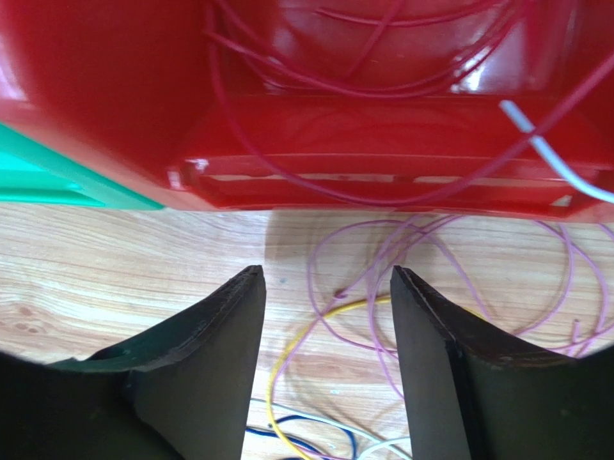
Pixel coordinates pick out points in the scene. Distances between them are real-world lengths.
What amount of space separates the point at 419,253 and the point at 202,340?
3.63 inches

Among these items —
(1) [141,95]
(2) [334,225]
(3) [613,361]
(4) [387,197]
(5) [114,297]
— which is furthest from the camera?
(5) [114,297]

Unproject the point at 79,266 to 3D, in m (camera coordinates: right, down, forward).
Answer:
(-0.094, 0.015, 0.175)

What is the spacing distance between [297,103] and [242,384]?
0.08 m

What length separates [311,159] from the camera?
3.63 inches

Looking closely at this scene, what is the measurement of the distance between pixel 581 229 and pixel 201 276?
14.2cm

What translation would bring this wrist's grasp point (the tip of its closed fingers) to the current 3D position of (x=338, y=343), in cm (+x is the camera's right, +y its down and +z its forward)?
(0.7, 3.2, 2.6)

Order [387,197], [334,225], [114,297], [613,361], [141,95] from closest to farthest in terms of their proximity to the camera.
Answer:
[613,361] → [141,95] → [387,197] → [334,225] → [114,297]

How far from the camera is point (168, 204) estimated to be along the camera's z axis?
0.357ft

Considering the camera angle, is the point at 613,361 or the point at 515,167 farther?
the point at 515,167

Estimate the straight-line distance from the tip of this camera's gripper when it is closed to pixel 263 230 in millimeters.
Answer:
29

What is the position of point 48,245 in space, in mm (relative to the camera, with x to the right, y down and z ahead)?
(-105, 6, 172)

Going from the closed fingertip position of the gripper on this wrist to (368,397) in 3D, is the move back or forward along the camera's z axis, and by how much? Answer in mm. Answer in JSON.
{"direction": "forward", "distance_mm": 40}

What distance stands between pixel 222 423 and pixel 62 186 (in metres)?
0.08

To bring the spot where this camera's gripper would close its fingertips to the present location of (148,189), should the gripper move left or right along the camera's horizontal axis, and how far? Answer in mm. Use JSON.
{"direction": "left", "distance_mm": 43}

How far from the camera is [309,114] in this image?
0.11 meters

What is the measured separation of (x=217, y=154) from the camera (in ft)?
0.31

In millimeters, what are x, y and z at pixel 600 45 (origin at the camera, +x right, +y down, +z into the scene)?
(71, -45, 95)

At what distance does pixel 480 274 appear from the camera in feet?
0.49

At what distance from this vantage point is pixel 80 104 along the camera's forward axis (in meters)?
0.07

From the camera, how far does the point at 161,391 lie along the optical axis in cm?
6.1

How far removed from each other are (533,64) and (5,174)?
5.65 inches

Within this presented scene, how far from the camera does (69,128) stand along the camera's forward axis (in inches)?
2.61

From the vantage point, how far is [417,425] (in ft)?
0.34

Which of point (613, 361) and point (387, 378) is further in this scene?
point (387, 378)

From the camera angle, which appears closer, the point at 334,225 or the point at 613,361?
the point at 613,361

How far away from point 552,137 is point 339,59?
0.06 metres
